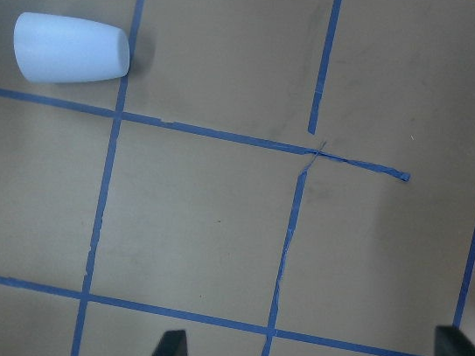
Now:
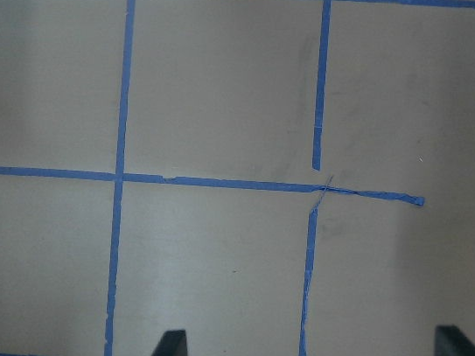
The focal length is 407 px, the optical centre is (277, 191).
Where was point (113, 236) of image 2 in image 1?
[105, 172]
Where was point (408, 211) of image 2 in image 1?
[393, 185]
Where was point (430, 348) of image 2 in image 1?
[396, 317]
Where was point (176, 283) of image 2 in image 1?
[161, 225]
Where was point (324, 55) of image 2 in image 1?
[333, 23]
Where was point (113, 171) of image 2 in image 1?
[113, 109]
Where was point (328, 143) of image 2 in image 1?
[326, 110]
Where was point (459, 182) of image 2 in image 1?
[445, 163]
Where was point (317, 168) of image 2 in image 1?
[312, 132]
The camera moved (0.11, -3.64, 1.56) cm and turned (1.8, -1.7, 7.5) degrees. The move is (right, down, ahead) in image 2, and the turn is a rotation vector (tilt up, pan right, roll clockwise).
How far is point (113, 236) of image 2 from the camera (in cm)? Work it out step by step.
Match in image 1: (105, 172)
Lens distortion: small
Corrected for the turn = (105, 172) rotated by (-1.8, 1.7, -7.5) degrees = (119, 206)
Parallax in y = 206 - 236 = -30 px
Pixels from centre = 206 - 191 = 15 px
Depth = (focal length * move down - pixels from centre * move ahead) / parallax = (407 * (-3.64) - 15 * 1.56) / (-30) = (-1481.48 - 23.4) / (-30) = -1504.88 / (-30) = 50.2 cm
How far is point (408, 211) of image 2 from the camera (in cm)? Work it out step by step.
Match in image 1: (393, 185)
Lens distortion: small
Corrected for the turn = (393, 185) rotated by (-1.8, 1.7, -7.5) degrees = (405, 182)
Parallax in y = 182 - 211 = -29 px
Pixels from centre = 182 - 191 = -9 px
Depth = (focal length * move down - pixels from centre * move ahead) / parallax = (407 * (-3.64) - (-9) * 1.56) / (-29) = (-1481.48 - (-14.04)) / (-29) = -1467.44 / (-29) = 50.6 cm
